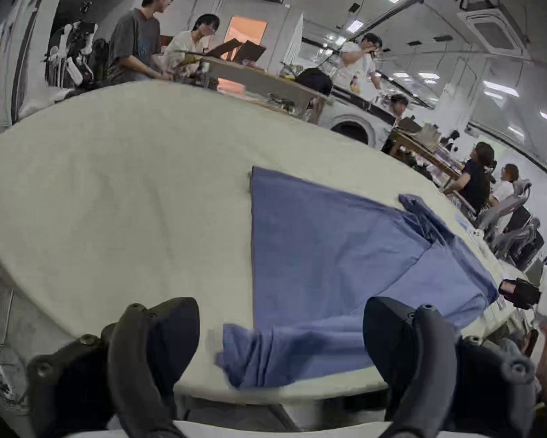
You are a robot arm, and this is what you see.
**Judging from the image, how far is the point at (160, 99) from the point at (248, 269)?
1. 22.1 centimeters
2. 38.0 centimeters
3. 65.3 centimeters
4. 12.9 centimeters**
3

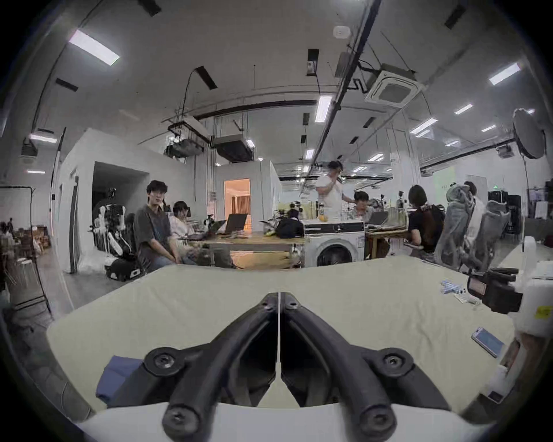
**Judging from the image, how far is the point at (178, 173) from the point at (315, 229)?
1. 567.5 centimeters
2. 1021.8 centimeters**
1

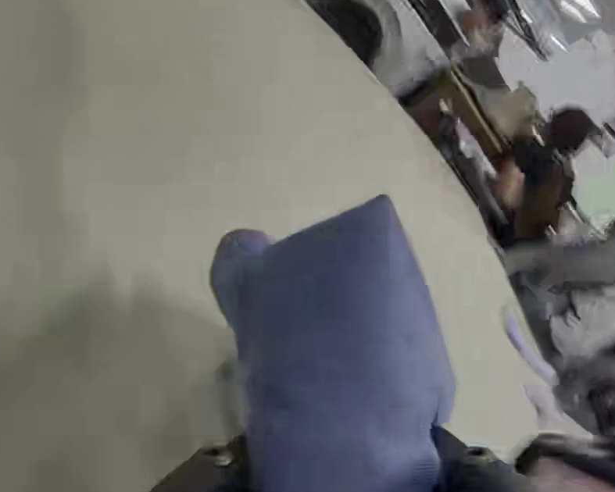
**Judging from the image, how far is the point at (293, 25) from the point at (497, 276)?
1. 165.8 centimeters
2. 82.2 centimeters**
2

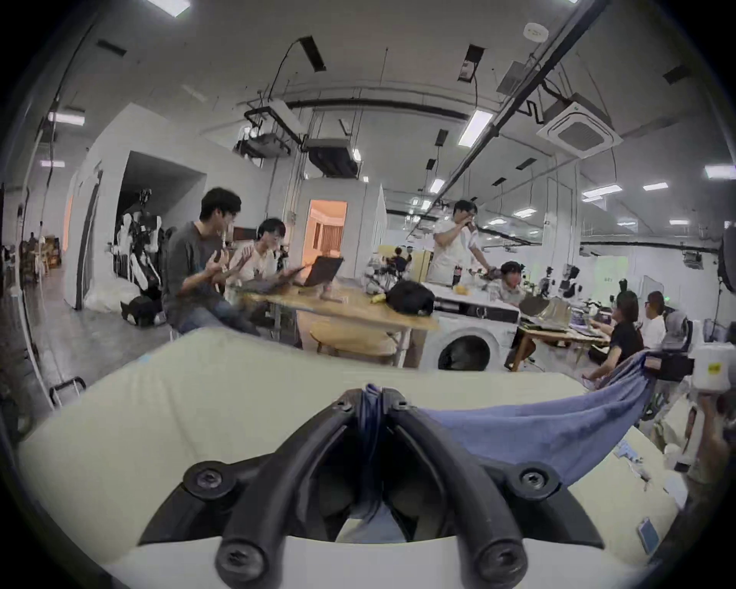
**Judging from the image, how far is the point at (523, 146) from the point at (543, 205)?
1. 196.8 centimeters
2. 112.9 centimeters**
1

